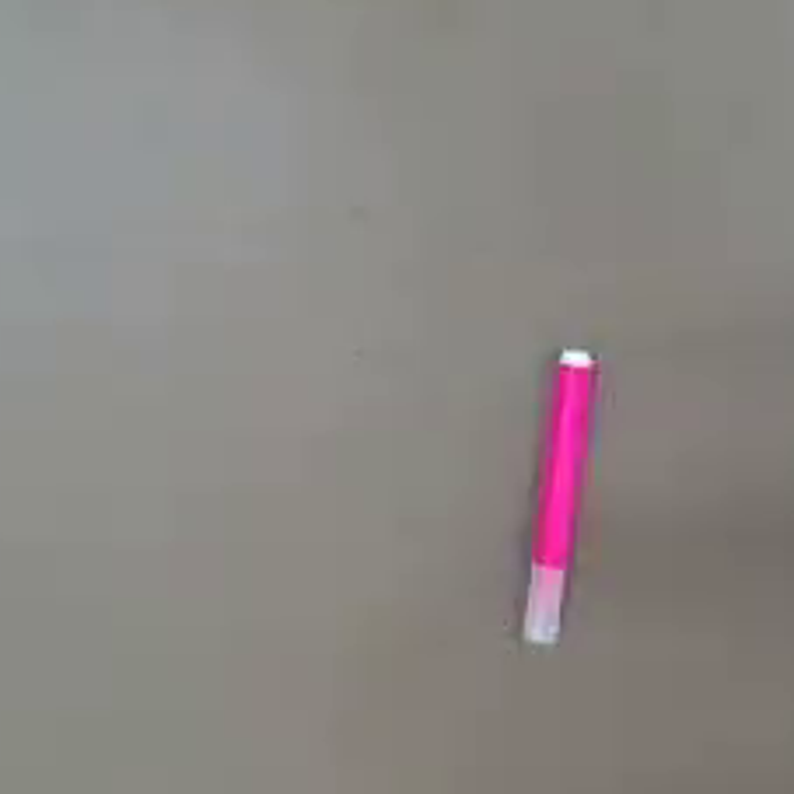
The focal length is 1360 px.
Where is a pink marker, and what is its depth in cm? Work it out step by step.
Pixel: (575, 369)
Edge pixels: (537, 645), (579, 351)
Size in the image = √((579 − 537)² + (645 − 351)²) = 297 px
Actual size ≈ 13.2 cm
Depth = focal length × actual size ÷ size in the image = 1360 × 13.2 ÷ 297 = 60.4 cm
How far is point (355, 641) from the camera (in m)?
0.621
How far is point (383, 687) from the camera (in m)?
0.624
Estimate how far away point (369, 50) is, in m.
0.581
